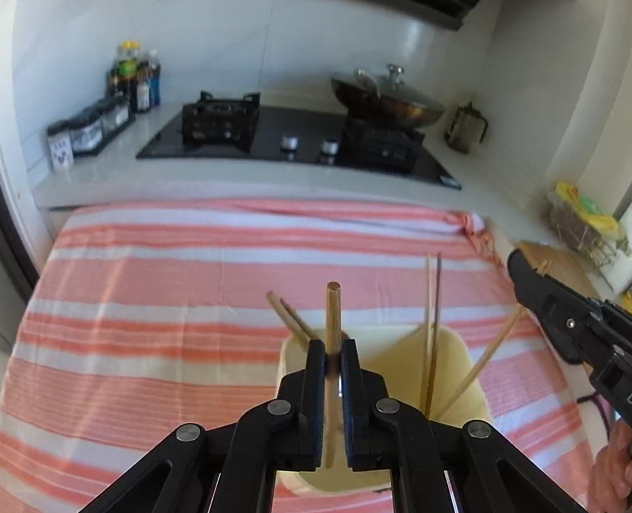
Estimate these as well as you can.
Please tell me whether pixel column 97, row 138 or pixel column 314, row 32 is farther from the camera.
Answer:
Pixel column 314, row 32.
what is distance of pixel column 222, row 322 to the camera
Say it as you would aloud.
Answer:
Three hundred forty-two millimetres.
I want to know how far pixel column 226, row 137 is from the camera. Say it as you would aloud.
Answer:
Six hundred twenty-one millimetres.
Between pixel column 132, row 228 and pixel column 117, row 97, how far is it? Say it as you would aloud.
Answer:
Four hundred eighty millimetres.
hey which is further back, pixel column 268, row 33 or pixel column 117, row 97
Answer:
Pixel column 268, row 33.
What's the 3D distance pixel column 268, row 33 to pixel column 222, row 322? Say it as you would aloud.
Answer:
Eight hundred ninety-seven millimetres.
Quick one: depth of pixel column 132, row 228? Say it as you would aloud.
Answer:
Four hundred twenty-nine millimetres.
